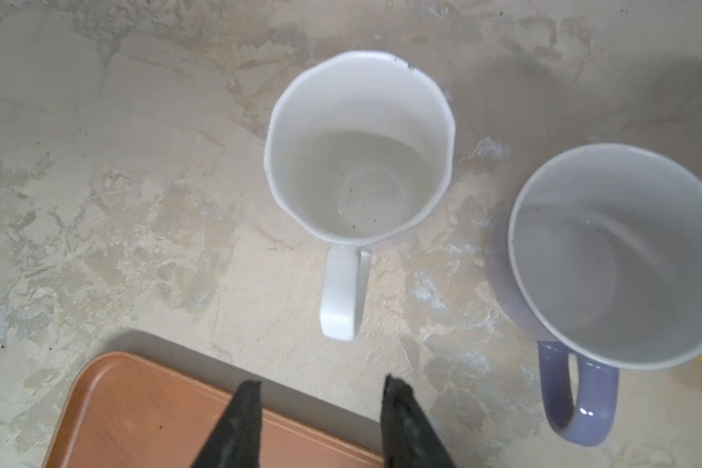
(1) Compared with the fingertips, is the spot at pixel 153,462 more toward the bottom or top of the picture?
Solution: bottom
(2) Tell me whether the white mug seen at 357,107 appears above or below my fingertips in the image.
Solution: above
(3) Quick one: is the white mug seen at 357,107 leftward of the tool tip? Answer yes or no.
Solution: no
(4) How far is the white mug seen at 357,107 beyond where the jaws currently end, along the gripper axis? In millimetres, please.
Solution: 143 millimetres
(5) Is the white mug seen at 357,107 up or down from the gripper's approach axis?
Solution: up
